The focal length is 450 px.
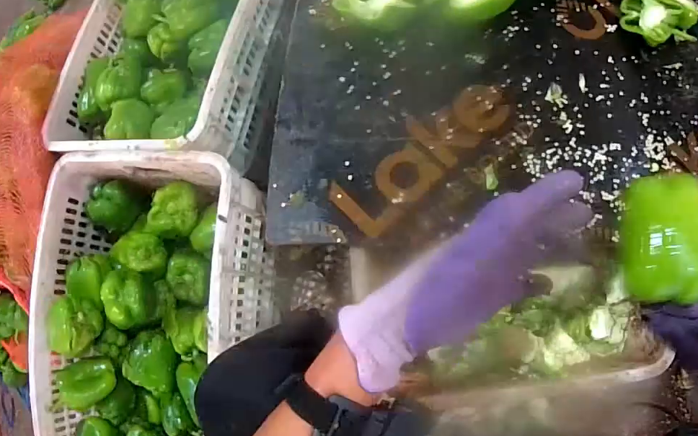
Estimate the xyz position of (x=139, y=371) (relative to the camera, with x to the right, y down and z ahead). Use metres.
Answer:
(-0.343, 0.225, 0.622)

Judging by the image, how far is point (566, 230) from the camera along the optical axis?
0.966ft

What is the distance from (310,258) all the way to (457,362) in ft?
1.058

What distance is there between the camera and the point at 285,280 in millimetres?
759

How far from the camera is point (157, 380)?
0.623 metres

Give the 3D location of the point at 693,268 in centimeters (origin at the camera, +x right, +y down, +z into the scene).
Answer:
(20.7, 2.6, 21.1)

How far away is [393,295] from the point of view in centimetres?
26.6

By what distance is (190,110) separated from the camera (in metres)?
0.598

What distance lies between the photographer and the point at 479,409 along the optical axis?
0.654m

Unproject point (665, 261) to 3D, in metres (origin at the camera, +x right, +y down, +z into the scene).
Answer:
(0.190, 0.022, 0.219)

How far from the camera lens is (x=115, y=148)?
0.560m

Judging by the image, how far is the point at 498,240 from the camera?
23.1cm

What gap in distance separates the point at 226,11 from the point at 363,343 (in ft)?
1.850

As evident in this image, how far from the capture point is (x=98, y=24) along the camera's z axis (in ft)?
2.201
